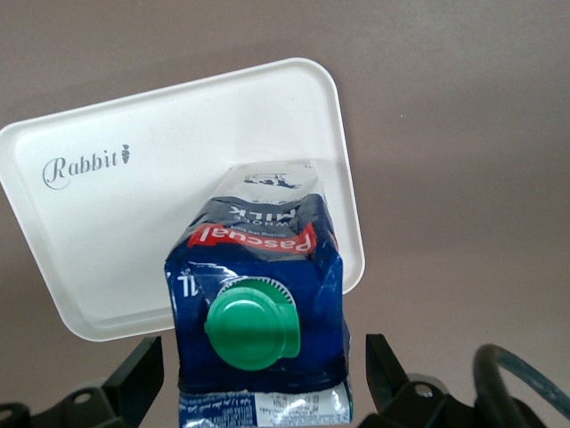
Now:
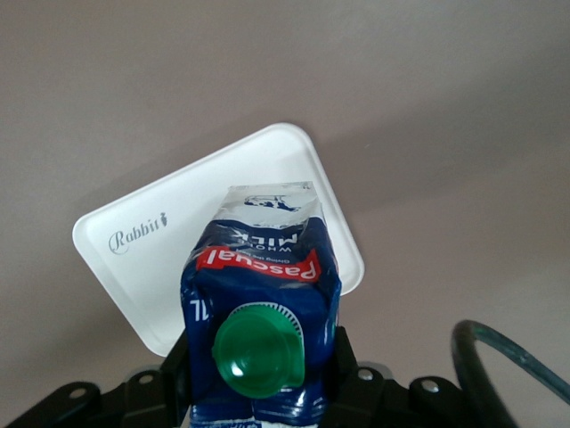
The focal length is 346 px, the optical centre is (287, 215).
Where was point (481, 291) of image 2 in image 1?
[492, 322]
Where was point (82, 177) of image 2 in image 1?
[24, 73]
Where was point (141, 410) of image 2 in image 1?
on the gripper
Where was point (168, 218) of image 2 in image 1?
[132, 154]
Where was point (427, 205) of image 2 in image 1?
[455, 204]
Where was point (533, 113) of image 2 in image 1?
out of view
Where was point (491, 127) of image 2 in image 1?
[548, 123]
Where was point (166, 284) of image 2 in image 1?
[108, 242]
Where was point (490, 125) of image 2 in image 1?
[548, 121]
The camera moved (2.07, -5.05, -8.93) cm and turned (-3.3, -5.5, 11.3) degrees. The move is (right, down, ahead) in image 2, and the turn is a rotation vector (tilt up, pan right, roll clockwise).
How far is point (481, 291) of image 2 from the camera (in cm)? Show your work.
In image 1: (492, 322)
Lens distortion: small
Without the rotation = (492, 322) rotated by (3.3, 5.5, -11.3) degrees = (553, 259)
Disparity in x = 553 - 481 = 72 px
Pixels from centre = 553 - 287 = 266 px
Depth = (focal length · move right - pixels from centre · move ahead) / disparity = (346 · 2.07 - 266 · (-8.93)) / 72 = (716.22 - (-2375.38)) / 72 = 3091.6 / 72 = 42.9 cm
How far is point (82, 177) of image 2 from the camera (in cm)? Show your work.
In image 1: (24, 73)
Lens distortion: small
Without the rotation = (24, 73) rotated by (3.3, 5.5, -11.3) degrees = (45, 109)
Disparity in y = 109 - 177 = -68 px
Pixels from centre = 109 - 215 = -106 px
Depth = (focal length · move down - pixels from centre · move ahead) / disparity = (346 · (-5.05) - (-106) · (-8.93)) / (-68) = (-1747.3 - 946.58) / (-68) = -2693.88 / (-68) = 39.6 cm
